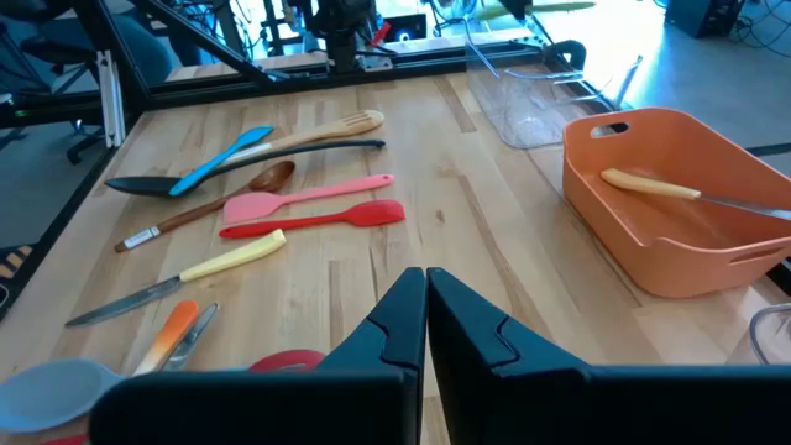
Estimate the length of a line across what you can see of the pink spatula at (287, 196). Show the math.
Real span ≈ 20.1 cm
Endpoints: (223, 212), (386, 174)
Apparent span = sqrt((386 - 223)^2 + (212 - 174)^2) = 167 px
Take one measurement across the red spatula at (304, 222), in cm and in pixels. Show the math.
Real span ≈ 20.7 cm
Endpoints: (220, 235), (402, 208)
Apparent span = sqrt((402 - 220)^2 + (235 - 208)^2) = 184 px
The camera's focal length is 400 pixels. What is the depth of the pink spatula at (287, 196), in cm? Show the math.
Depth = focal length * real span / apparent span = 400 * 20.1 / 167 = 48.1 cm
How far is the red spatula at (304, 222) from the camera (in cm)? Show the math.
Depth = focal length * real span / apparent span = 400 * 20.7 / 184 = 45.0 cm
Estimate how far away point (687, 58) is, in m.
2.697
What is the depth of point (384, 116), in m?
0.630
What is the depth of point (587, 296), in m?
0.366
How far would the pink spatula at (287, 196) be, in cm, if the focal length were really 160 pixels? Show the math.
Depth = focal length * real span / apparent span = 160 * 20.1 / 167 = 19.3 cm
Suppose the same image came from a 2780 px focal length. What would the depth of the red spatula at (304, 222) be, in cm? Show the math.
Depth = focal length * real span / apparent span = 2780 * 20.7 / 184 = 312.8 cm
